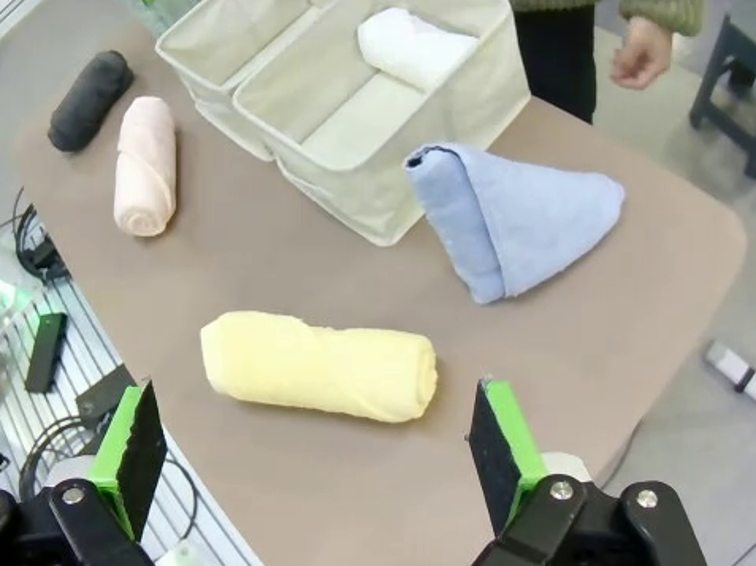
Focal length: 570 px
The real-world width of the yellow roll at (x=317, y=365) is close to 8.1 cm.
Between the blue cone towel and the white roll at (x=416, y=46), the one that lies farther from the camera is the white roll.
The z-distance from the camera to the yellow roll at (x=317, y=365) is 51.8 cm.
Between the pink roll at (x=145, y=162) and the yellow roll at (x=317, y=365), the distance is 40.7 cm.
